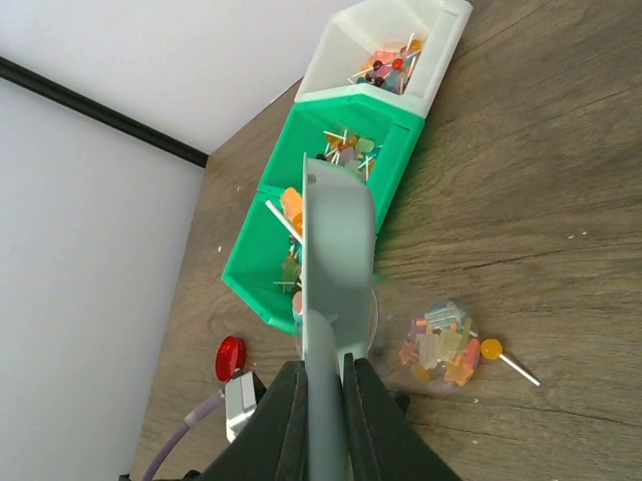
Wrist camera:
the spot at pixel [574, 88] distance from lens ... 29.8 cm.
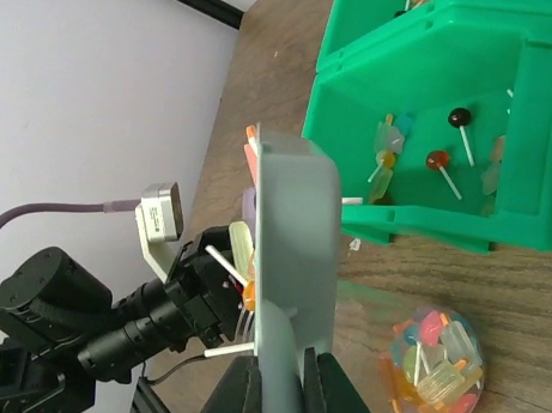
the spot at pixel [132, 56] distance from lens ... 86.8 cm.
